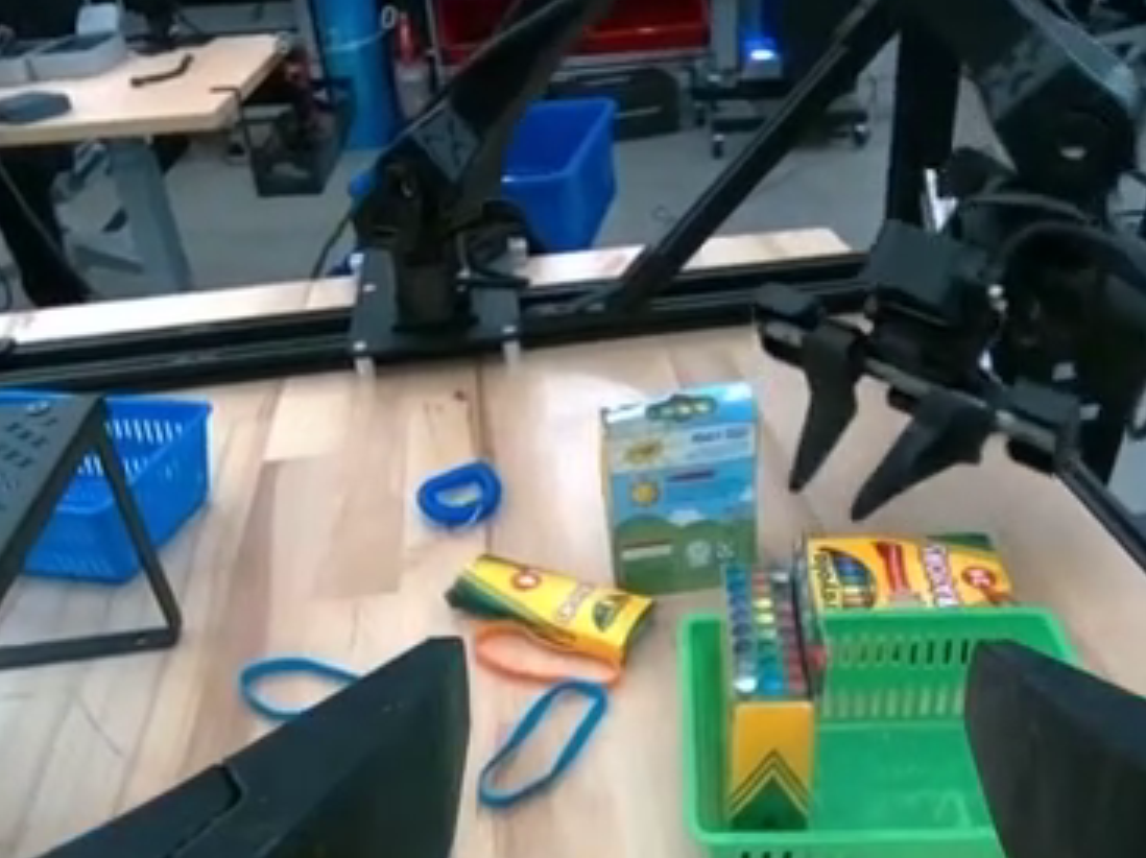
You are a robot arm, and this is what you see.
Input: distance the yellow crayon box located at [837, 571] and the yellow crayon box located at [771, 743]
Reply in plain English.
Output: In the real scene, the yellow crayon box located at [837, 571] and the yellow crayon box located at [771, 743] are separated by 15.5 cm, point to point.
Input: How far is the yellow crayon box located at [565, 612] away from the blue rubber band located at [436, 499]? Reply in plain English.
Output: The real-world distance between the yellow crayon box located at [565, 612] and the blue rubber band located at [436, 499] is approximately 14.8 cm.
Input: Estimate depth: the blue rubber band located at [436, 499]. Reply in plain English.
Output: The picture puts the blue rubber band located at [436, 499] at a depth of 59.7 cm.
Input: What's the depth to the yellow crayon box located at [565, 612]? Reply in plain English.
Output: The yellow crayon box located at [565, 612] appears at a camera distance of 48.7 cm.
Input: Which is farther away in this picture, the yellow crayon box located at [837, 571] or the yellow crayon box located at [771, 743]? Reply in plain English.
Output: From the camera's viewpoint, the farther of the yellow crayon box located at [837, 571] and the yellow crayon box located at [771, 743] is the yellow crayon box located at [837, 571].
